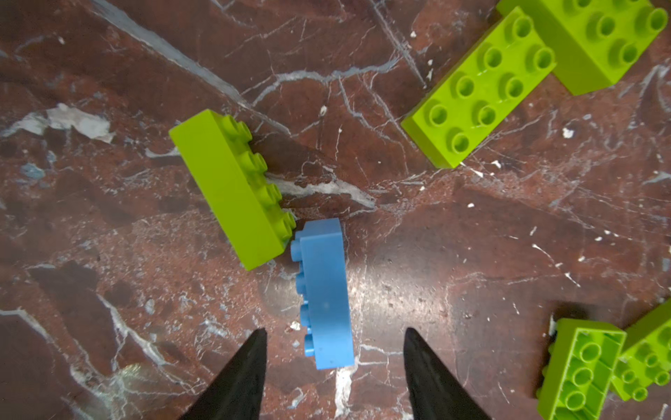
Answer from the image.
Q: Say someone nudges the green lego at (210, 139) straight toward the middle of the picture. Would it slide left or right?
A: right
Q: Project the centers of the green brick at (509, 62) and the blue lego at (318, 250) onto the image's horizontal axis. Which end of the resulting interval, right or left, comes from the green brick at (509, 62)?
A: right
Q: If the robot grabbed at the view's centre and missed the green brick at (509, 62), on which side of the green brick at (509, 62) did that attempt land, right or left?
A: left
Q: Viewing this photo on a small screen that starts at the top and scrolls down, which of the green brick at (509, 62) or the blue lego at (318, 250) comes into view last?
A: the blue lego
Q: With x increasing rightward in the image, would sorting the list [the blue lego at (318, 250), the green lego at (210, 139)] by ascending x leave it unchanged?
A: no
